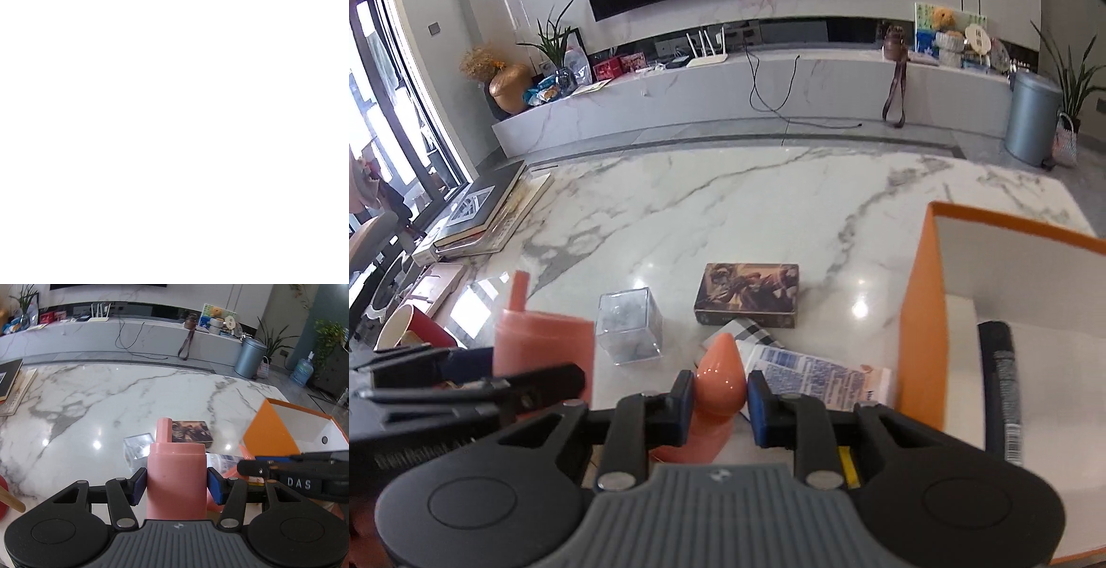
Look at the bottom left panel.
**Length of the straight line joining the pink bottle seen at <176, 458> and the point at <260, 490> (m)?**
0.063

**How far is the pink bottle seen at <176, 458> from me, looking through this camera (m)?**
0.127

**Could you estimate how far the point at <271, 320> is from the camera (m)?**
1.691

